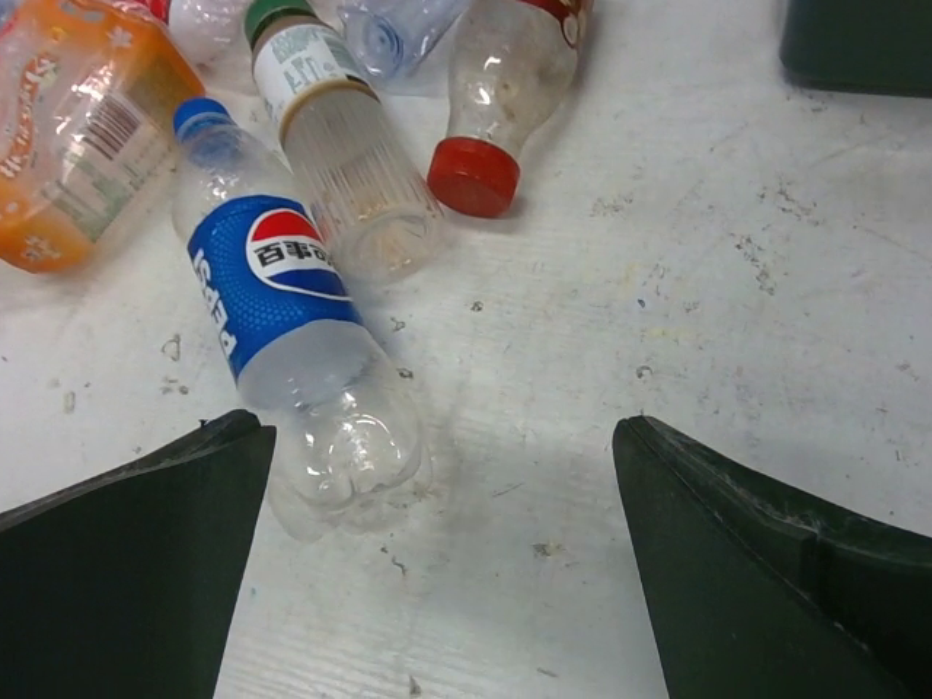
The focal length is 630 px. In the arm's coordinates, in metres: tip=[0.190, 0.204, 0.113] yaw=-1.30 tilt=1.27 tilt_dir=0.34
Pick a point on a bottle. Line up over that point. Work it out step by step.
Bottle: pixel (519, 35)
Going straight down, the gripper lands at: (509, 498)
Offset right in the image ≈ 0.019 m
Offset up in the image ≈ 0.194 m
Image right, in the arm's axes = (cos(yaw), sin(yaw)) = (cos(-1.30), sin(-1.30)) = (0.267, -0.964)
Image up, in the arm's axes = (-sin(yaw), cos(yaw)) = (0.964, 0.267)
Move = offset right · image right + offset up · image up = 0.019 · (0.267, -0.964) + 0.194 · (0.964, 0.267) = (0.192, 0.033) m
Goal = tip + move = (0.190, 0.204) + (0.192, 0.033) = (0.382, 0.237) m
Length of the move = √(0.192² + 0.033²) = 0.195 m
Lined up already (within 0.02 m)? 0.195 ≥ 0.02, so no
